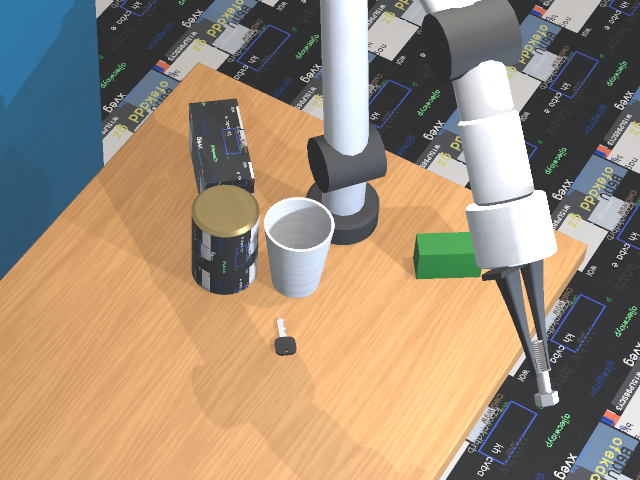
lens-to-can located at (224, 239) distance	2.10 meters.
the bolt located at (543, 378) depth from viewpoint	1.80 meters.
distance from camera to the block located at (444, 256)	2.18 meters.
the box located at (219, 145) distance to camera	2.22 meters.
